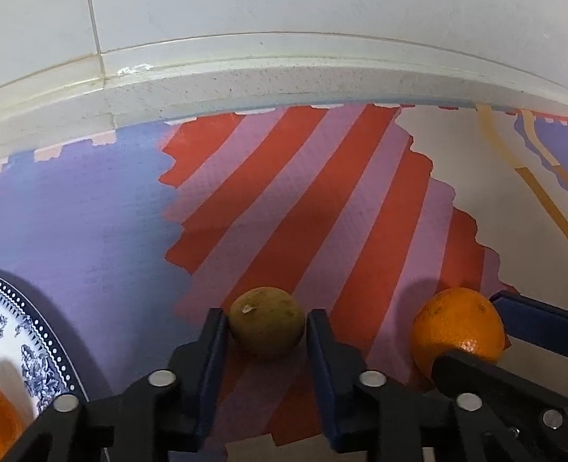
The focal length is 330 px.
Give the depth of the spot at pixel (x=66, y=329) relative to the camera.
Approximately 11.8 cm
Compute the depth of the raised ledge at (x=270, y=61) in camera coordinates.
Approximately 19.5 cm
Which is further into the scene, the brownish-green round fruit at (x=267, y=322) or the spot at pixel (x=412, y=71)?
The spot at pixel (x=412, y=71)
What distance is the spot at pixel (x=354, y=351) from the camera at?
Approximately 9.4 cm
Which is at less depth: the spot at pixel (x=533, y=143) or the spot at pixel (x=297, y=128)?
The spot at pixel (x=297, y=128)
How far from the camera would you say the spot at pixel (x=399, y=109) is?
Approximately 23.9 cm
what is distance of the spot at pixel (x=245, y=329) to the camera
Approximately 11.3 cm
